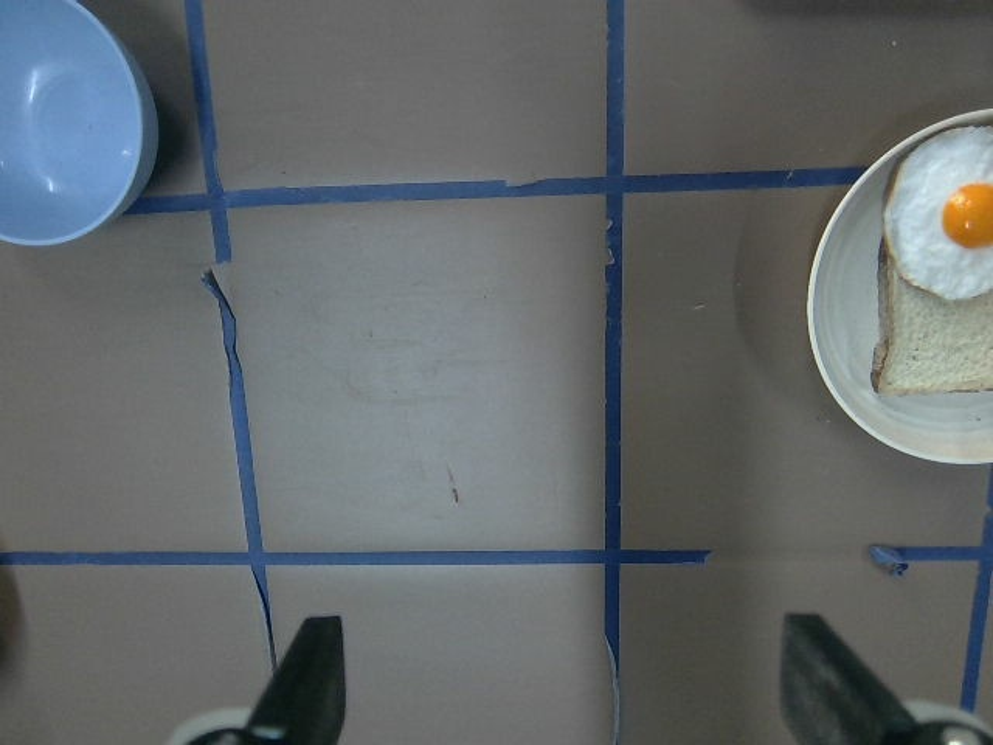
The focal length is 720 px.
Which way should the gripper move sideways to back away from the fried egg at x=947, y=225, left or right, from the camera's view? Left
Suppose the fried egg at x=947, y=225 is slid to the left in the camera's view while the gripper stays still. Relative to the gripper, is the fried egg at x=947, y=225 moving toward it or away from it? Toward it
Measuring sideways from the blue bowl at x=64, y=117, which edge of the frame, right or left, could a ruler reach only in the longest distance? Right
